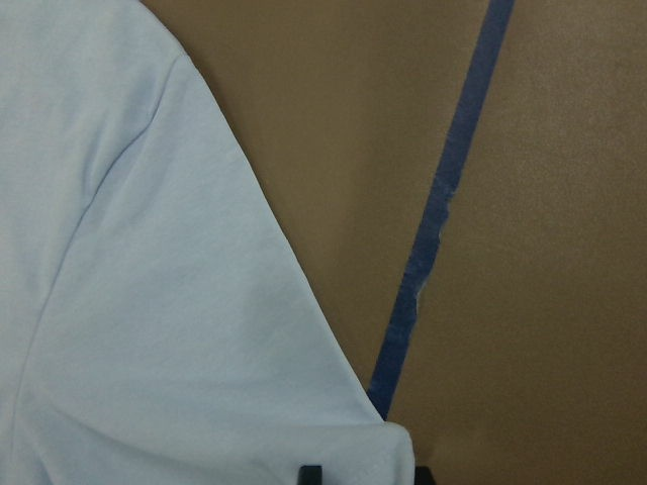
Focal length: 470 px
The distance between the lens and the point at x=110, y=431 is 202 mm.
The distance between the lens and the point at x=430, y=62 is 203 mm.
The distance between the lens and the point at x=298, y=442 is 178 mm.
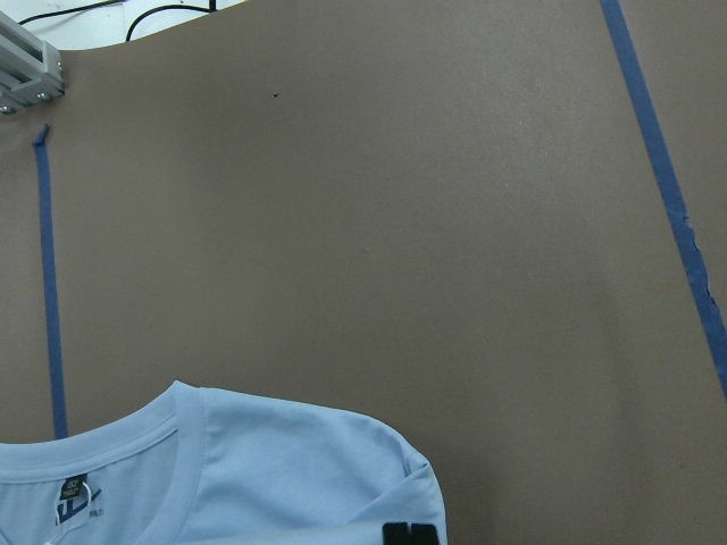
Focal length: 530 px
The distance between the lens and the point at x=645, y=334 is 280 mm.
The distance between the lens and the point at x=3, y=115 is 403 mm.
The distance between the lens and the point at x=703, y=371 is 271 mm.
